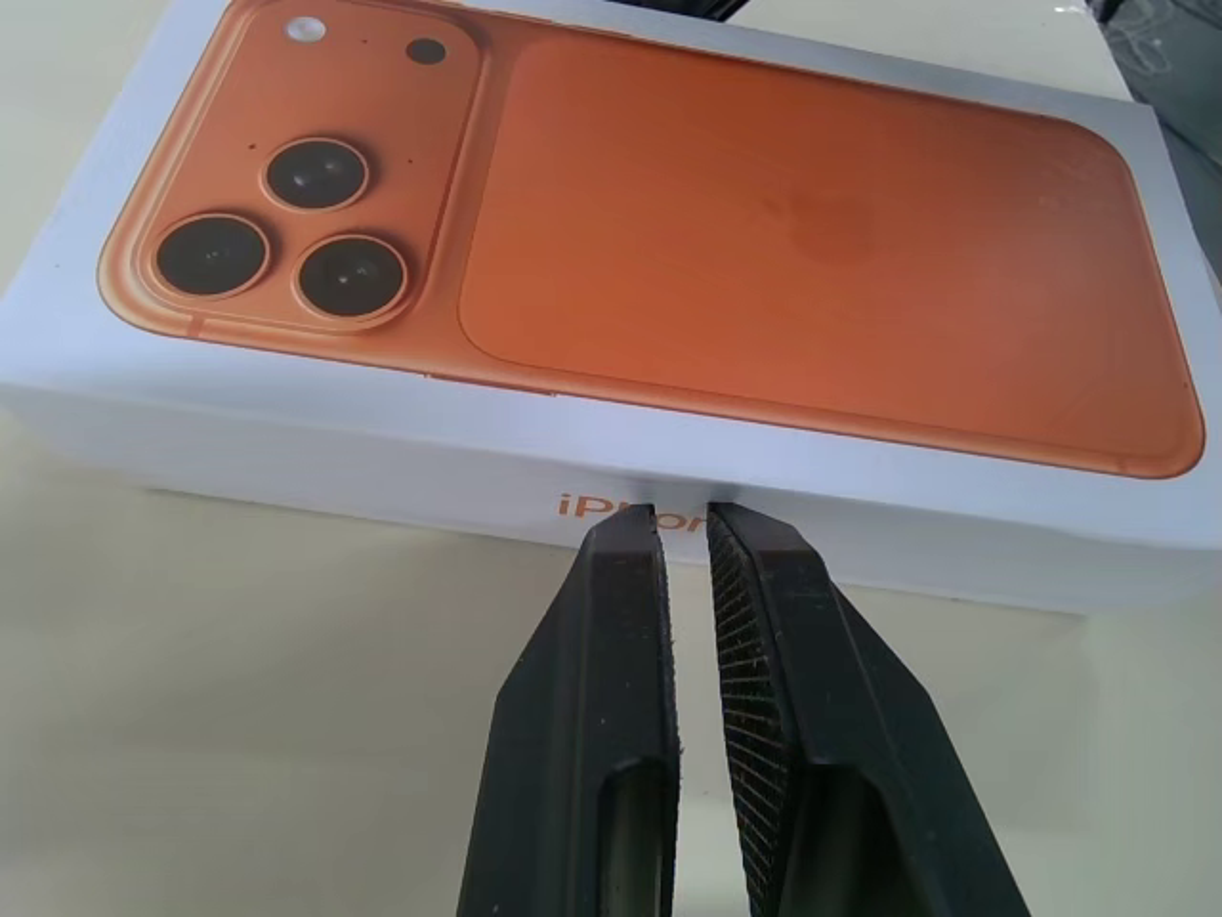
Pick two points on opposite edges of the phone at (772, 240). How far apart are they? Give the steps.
Real size ≈ 15.2 cm
Edges: (158, 146), (1167, 302)
Size in pixels = √((1167 - 158)² + (302 - 146)²) = 1021 px
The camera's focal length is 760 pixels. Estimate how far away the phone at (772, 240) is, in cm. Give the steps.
Distance from the camera = focal length × real size / size in pixels = 760 × 15.2 / 1021 = 11.3 cm
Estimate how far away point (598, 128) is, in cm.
11.7
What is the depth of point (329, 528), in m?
0.128
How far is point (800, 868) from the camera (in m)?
0.062
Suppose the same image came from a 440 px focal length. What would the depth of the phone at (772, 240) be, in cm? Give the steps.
Distance from the camera = focal length × real size / size in pixels = 440 × 15.2 / 1021 = 6.6 cm
